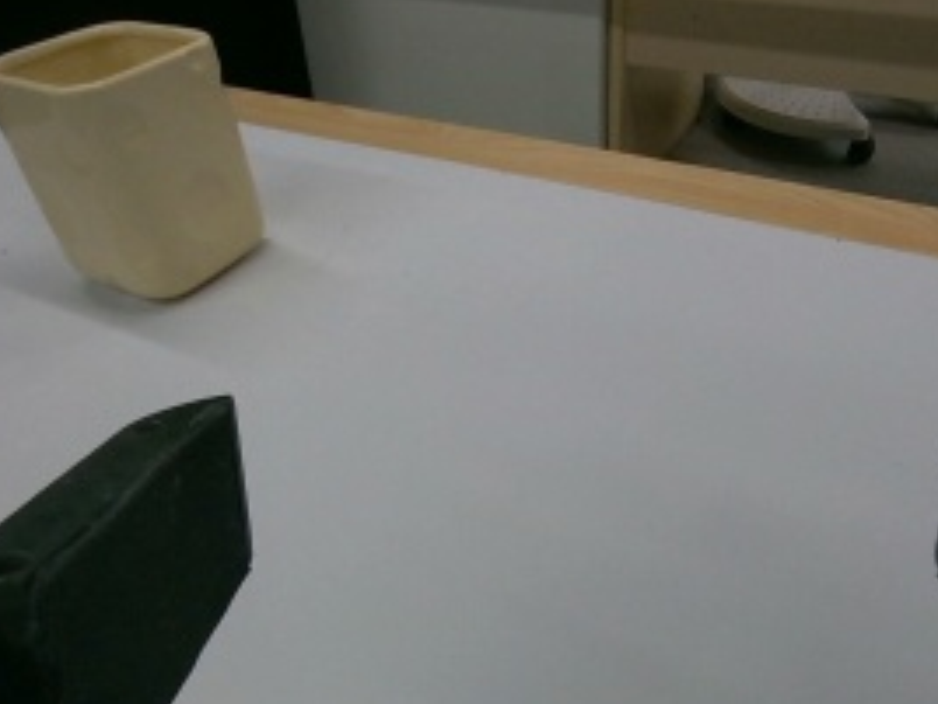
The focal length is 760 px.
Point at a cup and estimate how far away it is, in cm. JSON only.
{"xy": [124, 155], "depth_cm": 32.3}
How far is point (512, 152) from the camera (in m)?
0.531
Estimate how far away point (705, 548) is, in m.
0.247
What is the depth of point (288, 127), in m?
0.589
